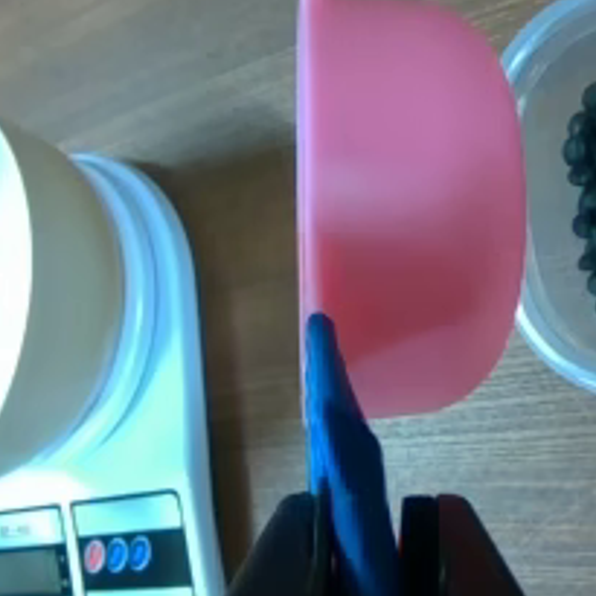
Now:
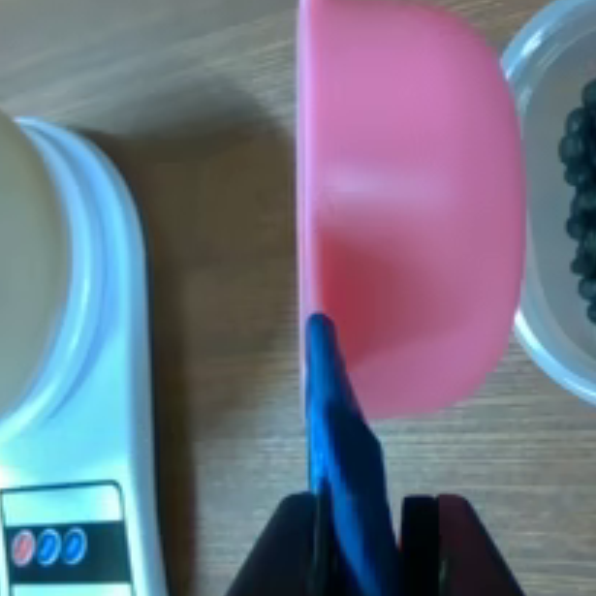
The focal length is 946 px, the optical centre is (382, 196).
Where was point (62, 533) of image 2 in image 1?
[128, 541]
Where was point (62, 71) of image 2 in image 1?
[115, 108]
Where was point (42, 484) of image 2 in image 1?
[109, 495]
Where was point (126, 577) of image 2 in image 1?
[188, 581]
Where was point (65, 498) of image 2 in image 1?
[130, 508]
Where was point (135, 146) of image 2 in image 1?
[183, 176]
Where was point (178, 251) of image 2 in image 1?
[226, 271]
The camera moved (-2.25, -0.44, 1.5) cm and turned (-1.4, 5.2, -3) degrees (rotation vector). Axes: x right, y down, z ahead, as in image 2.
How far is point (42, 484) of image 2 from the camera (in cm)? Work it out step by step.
In image 1: (109, 495)
Lens distortion: small
With the camera's turn undone = (109, 495) rotated by (1.4, -5.2, 3) degrees = (0, 462)
Shift in x = 0 - 42 = -42 px
Pixels from centre = 0 - 382 = -382 px
Depth = (focal length · move right - pixels from centre · move ahead) / shift = (946 · (-2.25) - (-382) · 1.5) / (-42) = (-2128.5 - (-573)) / (-42) = -1555.5 / (-42) = 37.0 cm
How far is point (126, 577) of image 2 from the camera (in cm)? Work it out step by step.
In image 1: (188, 581)
Lens distortion: small
With the camera's turn undone = (188, 581) rotated by (1.4, -5.2, 3) degrees = (79, 550)
Shift in x = 79 - 126 = -47 px
Pixels from centre = 79 - 382 = -303 px
Depth = (focal length · move right - pixels from centre · move ahead) / shift = (946 · (-2.25) - (-303) · 1.5) / (-47) = (-2128.5 - (-454.5)) / (-47) = -1674 / (-47) = 35.6 cm
